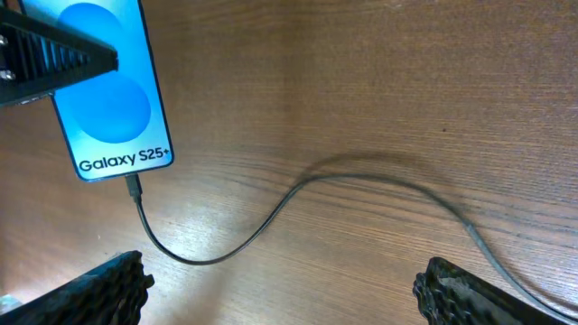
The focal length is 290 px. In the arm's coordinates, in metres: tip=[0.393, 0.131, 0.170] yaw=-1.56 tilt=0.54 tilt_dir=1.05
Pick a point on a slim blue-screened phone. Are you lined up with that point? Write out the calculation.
Slim blue-screened phone: pixel (109, 106)
Where the gripper would land: (382, 172)
Error right in the image ≈ -0.190 m
Error up in the image ≈ 0.055 m
Image right, in the arm's axes = (cos(yaw), sin(yaw)) = (cos(-1.56), sin(-1.56)) = (0.011, -1.000)
Image up, in the arm's axes = (-sin(yaw), cos(yaw)) = (1.000, 0.011)
Move = error right × image right + error up × image up = -0.190 × (0.011, -1.000) + 0.055 × (1.000, 0.011) = (0.053, 0.191) m
Target = tip + move = (0.393, 0.131) + (0.053, 0.191) = (0.446, 0.322) m
Length of the move = √(0.053² + 0.191²) = 0.198 m
Lined up (within 0.02 m)? 0.198 ≥ 0.02, so no
